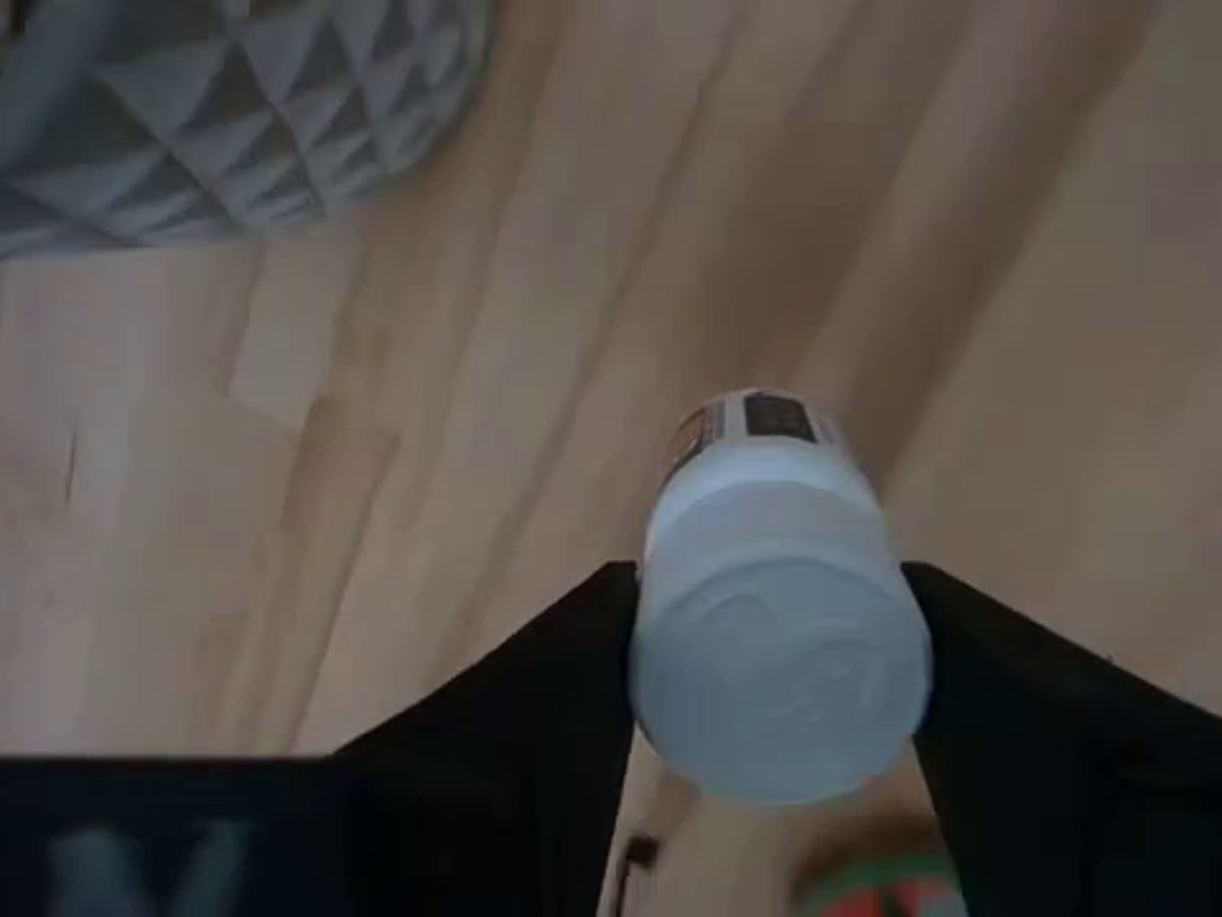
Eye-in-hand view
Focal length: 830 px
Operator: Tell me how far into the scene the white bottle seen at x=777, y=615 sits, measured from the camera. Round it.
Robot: 9 centimeters
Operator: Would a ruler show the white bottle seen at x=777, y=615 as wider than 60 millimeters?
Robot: no
